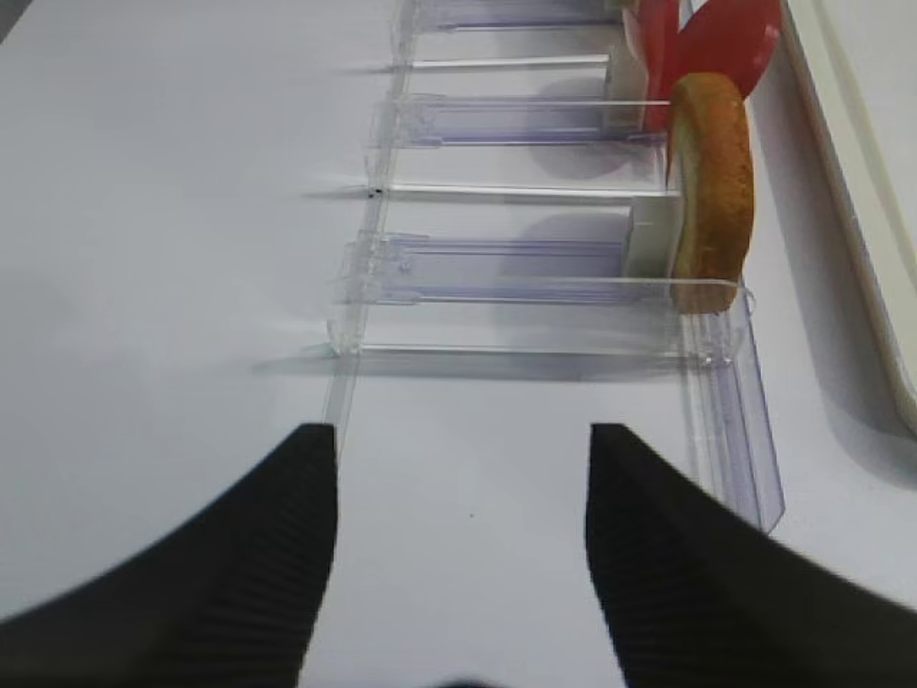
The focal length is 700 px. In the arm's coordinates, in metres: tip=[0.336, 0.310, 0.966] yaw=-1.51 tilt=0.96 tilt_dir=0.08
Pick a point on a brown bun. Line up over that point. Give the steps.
Brown bun: pixel (714, 188)
Going straight down, the gripper lands at: (471, 636)
Error right in the picture ≈ 0.089 m
Error up in the picture ≈ 0.132 m
Picture right, in the arm's axes = (cos(yaw), sin(yaw)) = (cos(-1.51), sin(-1.51)) = (0.061, -0.998)
Picture up, in the arm's axes = (-sin(yaw), cos(yaw)) = (0.998, 0.061)
Move = error right * picture right + error up * picture up = 0.089 * (0.061, -0.998) + 0.132 * (0.998, 0.061) = (0.137, -0.081) m
Target = tip + move = (0.336, 0.310) + (0.137, -0.081) = (0.473, 0.229) m
Distance to move = sqrt(0.137^2 + (-0.081)^2) = 0.159 m
Lined up before moving (within 0.02 m)? 0.159 >= 0.02, so no
